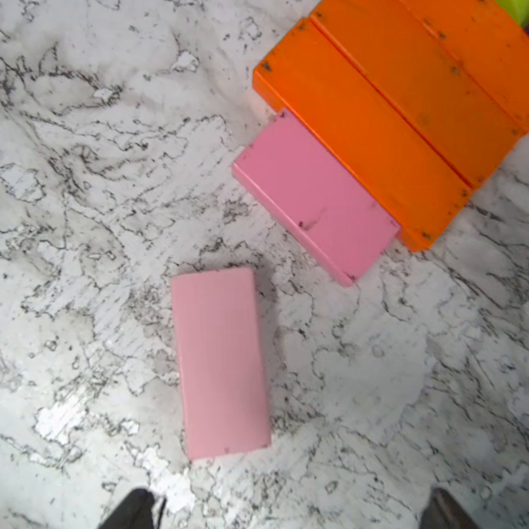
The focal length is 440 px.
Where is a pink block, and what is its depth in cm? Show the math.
Location: (288, 167)
Edge pixels: (256, 138), (375, 260)
Size in the image = √((375 − 256)² + (260 − 138)²) = 170 px
Real size ≈ 6.0 cm
Depth = focal length × real size ÷ size in the image = 440 × 6.0 ÷ 170 = 15.5 cm
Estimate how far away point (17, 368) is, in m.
0.159
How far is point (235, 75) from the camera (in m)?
0.174
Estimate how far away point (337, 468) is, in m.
0.170
